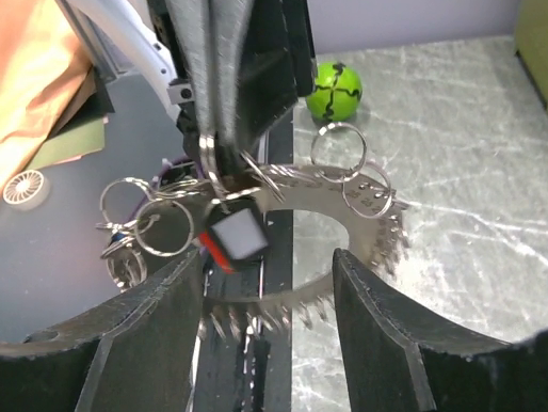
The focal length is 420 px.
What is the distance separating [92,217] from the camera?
583 mm

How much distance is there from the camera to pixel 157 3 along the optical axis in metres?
0.19

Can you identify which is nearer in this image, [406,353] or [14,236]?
[406,353]

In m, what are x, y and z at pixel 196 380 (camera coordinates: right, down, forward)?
(-0.080, 0.181, 0.435)

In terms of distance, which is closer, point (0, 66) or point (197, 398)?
point (197, 398)

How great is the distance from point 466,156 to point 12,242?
2.054 feet

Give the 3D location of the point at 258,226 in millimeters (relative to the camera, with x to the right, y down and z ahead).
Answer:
(-6, 8, 152)

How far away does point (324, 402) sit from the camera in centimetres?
40.5

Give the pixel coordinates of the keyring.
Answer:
(364, 203)

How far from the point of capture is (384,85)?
0.65 meters

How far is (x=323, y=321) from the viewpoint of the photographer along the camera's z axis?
0.45 metres

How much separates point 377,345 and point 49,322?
52.1 centimetres

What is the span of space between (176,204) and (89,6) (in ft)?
1.27

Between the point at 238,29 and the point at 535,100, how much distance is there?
1.893 feet

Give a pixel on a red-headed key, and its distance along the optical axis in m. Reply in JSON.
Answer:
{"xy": [232, 241], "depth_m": 0.153}

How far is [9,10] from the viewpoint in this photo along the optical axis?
748 mm

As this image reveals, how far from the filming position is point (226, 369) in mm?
437

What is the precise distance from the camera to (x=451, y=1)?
668 millimetres

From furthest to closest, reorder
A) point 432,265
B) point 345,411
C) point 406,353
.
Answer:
1. point 432,265
2. point 345,411
3. point 406,353
